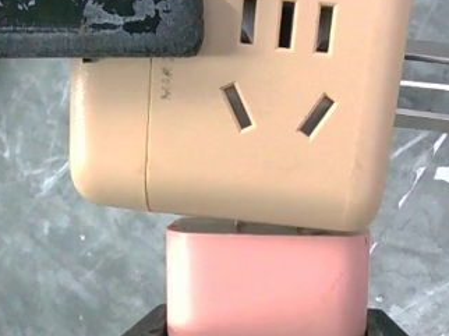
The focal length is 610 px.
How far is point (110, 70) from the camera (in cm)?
10.0
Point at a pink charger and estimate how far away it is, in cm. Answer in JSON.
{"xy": [267, 283], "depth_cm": 11.8}
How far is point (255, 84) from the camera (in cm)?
9.8
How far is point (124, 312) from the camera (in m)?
0.32
